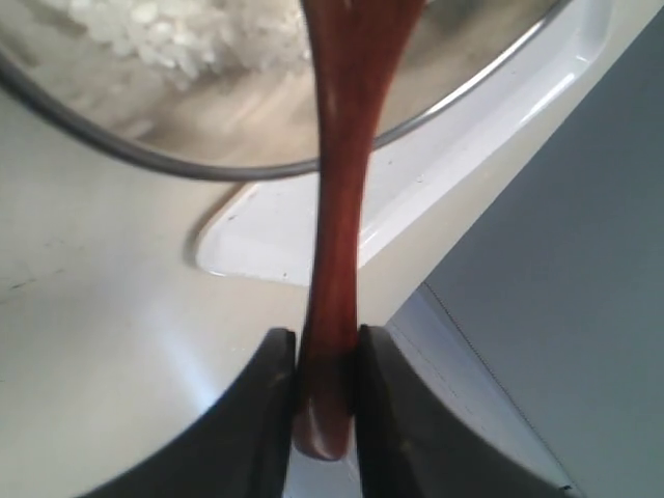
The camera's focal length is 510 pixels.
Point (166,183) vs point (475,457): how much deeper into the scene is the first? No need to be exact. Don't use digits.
Twelve centimetres

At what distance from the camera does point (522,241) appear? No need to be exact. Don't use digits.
Eighty-four centimetres

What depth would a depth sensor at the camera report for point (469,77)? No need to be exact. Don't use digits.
Twelve centimetres

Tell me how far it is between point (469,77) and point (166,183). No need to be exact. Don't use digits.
Twelve centimetres

